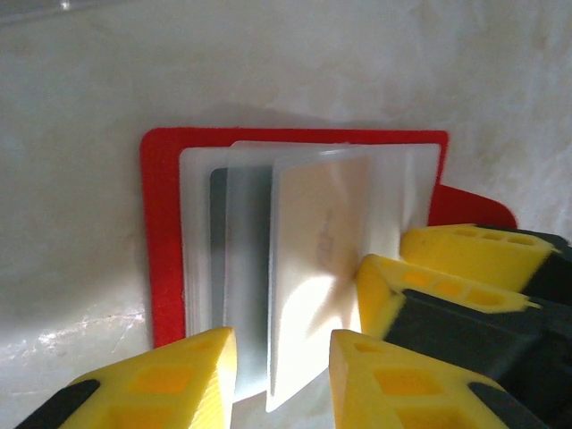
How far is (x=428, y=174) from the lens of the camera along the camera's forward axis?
0.585 ft

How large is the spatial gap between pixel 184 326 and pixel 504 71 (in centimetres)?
22.8

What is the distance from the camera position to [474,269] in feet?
0.54

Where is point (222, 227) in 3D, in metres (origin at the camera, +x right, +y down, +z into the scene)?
(-0.018, 0.003, 0.112)

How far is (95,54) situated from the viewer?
0.289 feet

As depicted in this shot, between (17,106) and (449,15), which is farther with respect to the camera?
(449,15)

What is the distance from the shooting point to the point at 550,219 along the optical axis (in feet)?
1.07

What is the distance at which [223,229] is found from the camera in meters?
0.11

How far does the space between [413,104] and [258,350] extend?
13.1 cm

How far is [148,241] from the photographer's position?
10.5cm

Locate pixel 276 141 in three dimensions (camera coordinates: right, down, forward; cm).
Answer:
(-0.1, -2.6, 12.3)

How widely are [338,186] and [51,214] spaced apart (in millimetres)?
91

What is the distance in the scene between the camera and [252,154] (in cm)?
11.0

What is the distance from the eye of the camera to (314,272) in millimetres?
131

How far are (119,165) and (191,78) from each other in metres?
0.03

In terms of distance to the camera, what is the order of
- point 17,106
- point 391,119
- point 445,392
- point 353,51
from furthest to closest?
point 391,119 > point 353,51 > point 17,106 > point 445,392

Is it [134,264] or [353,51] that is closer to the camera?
[134,264]

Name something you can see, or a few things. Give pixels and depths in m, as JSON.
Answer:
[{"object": "card holder", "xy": [163, 268], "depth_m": 0.109}, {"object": "tan card", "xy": [313, 241], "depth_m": 0.126}, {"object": "grey card", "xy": [246, 259], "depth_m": 0.118}]
